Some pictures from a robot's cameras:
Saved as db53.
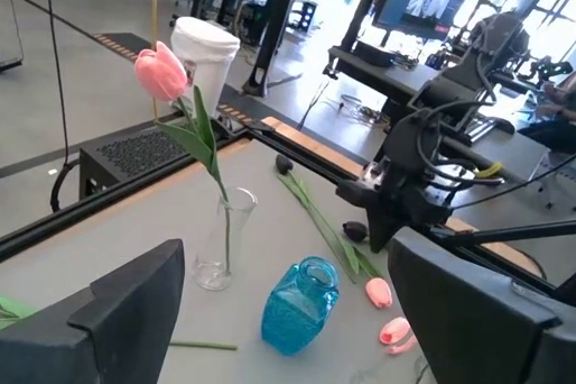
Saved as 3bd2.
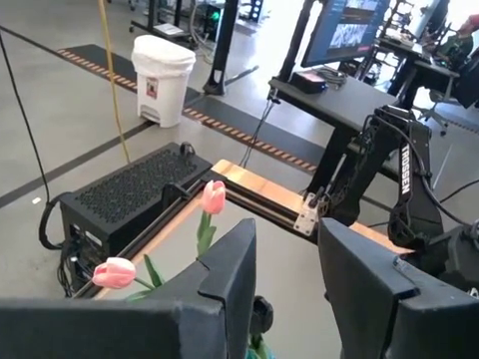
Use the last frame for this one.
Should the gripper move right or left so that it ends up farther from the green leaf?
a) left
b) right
b
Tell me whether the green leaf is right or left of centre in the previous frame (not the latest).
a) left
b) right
a
